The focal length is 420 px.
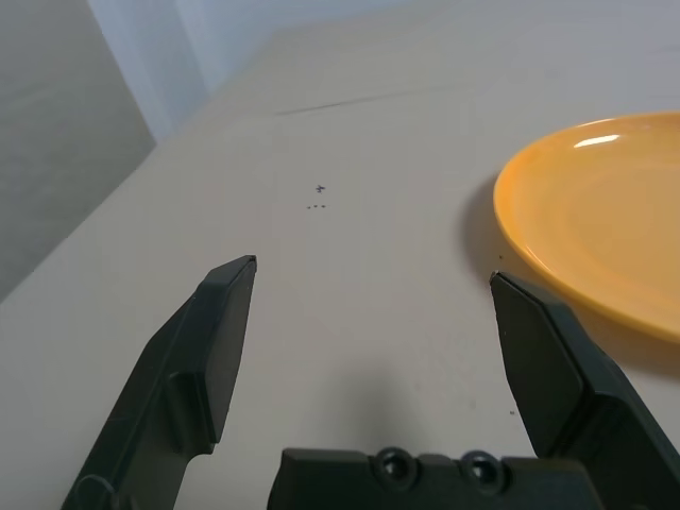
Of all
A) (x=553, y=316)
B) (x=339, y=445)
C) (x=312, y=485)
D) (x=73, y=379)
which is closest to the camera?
(x=312, y=485)

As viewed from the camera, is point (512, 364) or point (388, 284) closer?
point (512, 364)

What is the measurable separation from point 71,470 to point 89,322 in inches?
4.23

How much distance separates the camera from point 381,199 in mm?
314

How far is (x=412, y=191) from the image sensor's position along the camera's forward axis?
0.312 meters

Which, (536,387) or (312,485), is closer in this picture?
(312,485)

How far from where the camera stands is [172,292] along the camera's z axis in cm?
28.2

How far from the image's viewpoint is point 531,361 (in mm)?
100

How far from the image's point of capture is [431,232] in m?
0.272

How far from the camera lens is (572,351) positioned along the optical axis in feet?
0.281

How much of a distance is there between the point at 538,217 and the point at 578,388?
189mm

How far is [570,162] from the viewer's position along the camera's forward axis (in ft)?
0.913

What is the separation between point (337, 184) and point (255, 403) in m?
0.196

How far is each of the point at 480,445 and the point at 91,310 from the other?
10.18 inches

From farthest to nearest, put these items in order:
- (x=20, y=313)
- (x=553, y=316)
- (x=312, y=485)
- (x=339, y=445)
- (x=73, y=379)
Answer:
1. (x=20, y=313)
2. (x=73, y=379)
3. (x=339, y=445)
4. (x=553, y=316)
5. (x=312, y=485)

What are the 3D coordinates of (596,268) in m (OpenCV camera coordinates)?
(0.132, 0.006, 0.213)

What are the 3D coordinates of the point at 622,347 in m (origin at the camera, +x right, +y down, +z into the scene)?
(0.126, 0.041, 0.186)

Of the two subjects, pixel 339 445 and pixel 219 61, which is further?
pixel 219 61

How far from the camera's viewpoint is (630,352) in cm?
18.4

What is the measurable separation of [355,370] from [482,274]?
90mm

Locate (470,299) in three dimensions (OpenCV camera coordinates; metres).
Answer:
(0.069, 0.022, 0.223)

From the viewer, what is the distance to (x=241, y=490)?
0.173 meters

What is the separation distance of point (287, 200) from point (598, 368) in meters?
0.285
